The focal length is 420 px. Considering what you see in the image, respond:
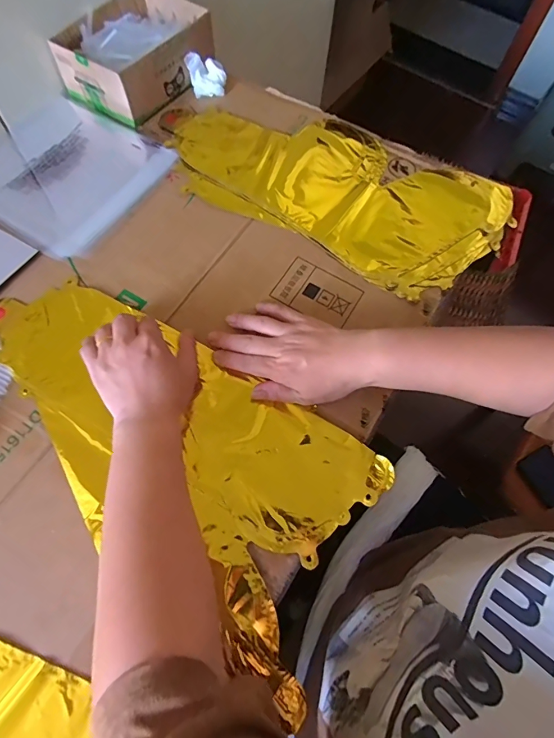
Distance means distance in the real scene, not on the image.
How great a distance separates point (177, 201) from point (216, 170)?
0.070 meters

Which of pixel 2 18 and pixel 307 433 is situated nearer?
pixel 307 433

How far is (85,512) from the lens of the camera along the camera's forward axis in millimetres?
368

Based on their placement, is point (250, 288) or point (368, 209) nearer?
point (250, 288)

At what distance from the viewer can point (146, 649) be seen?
0.224 metres

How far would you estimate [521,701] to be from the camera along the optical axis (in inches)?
8.60

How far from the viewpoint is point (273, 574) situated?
365mm

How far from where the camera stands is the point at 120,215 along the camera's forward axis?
511 mm

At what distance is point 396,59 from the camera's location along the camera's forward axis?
6.262 ft

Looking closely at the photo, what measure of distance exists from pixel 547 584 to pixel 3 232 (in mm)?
609

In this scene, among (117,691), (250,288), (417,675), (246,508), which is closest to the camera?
(117,691)

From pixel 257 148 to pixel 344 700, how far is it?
1.933 feet

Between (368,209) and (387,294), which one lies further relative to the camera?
(368,209)

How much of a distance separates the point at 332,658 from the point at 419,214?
0.506 m

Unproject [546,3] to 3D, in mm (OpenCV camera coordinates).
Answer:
(1029, -1396, 1595)

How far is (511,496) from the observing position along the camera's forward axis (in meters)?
0.765

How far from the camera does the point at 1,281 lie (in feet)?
1.527

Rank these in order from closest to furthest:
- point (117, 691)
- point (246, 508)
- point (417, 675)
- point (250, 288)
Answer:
point (117, 691), point (417, 675), point (246, 508), point (250, 288)

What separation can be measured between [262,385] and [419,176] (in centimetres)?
36.8

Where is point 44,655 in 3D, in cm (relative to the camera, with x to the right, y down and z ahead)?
(-18.1, 22.3, 32.5)

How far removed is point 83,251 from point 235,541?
362 mm

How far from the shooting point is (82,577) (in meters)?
0.345

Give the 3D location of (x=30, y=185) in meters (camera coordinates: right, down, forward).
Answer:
(-0.309, -0.230, 0.522)
